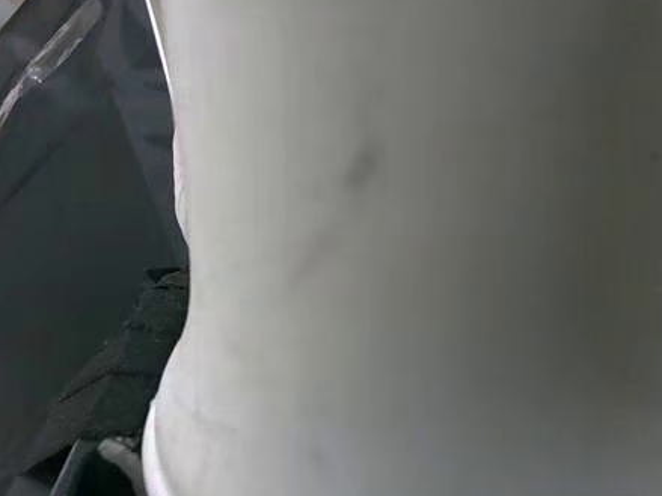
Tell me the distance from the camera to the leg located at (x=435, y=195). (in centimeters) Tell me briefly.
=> Around 5.4cm.
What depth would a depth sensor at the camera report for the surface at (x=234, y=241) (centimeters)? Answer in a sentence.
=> The depth is 6.2cm.
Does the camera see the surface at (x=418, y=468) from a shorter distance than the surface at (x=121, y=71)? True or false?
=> True
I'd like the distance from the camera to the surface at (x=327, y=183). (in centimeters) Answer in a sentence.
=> I'd say 5.6cm.
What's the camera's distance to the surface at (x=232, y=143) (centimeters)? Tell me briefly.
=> Looks like 5.9cm.
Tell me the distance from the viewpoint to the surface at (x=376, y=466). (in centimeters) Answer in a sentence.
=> The camera is 5.9cm from the surface at (x=376, y=466).
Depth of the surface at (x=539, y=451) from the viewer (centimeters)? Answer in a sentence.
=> It's about 6.0cm away.
